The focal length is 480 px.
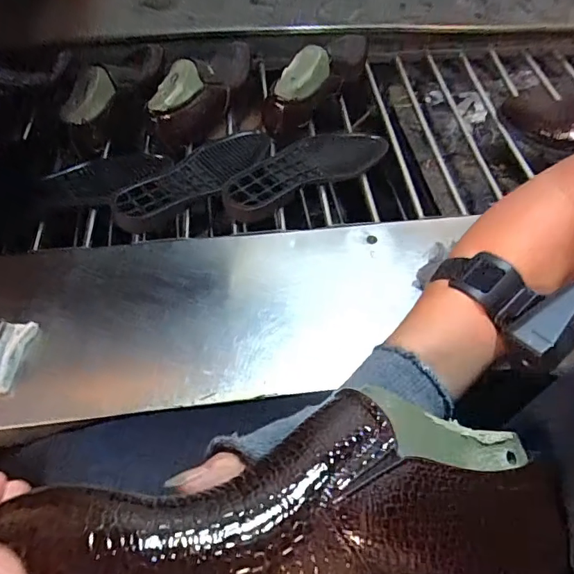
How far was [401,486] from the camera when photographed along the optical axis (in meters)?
0.22

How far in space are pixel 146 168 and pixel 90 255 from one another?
0.19 metres

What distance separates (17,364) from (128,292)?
0.433 ft

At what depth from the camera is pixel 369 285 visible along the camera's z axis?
56.5 cm

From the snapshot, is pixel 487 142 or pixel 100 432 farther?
pixel 487 142

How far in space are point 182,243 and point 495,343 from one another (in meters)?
0.39

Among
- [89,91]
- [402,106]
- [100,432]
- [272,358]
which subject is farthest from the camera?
[402,106]

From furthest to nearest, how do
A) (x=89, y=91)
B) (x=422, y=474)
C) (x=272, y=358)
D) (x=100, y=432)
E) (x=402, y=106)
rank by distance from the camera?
1. (x=402, y=106)
2. (x=89, y=91)
3. (x=272, y=358)
4. (x=100, y=432)
5. (x=422, y=474)

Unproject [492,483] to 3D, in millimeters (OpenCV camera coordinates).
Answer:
(104, 100, 242)

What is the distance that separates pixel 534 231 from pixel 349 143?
1.476ft

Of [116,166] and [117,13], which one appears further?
[117,13]

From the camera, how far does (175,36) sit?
892mm

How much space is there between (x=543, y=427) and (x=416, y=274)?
0.961 feet

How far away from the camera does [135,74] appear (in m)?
0.78

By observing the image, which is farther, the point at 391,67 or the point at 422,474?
the point at 391,67

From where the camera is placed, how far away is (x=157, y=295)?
0.55m

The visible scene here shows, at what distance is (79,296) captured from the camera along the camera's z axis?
0.54m

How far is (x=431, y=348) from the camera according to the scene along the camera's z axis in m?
0.33

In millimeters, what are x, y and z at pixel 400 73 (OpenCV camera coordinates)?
(223, -415, 935)

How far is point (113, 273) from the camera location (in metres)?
0.56

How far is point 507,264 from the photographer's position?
13.15 inches

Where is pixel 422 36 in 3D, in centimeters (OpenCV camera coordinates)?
(25.4, -46.9, 89.7)

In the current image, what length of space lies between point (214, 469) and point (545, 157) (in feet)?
2.48
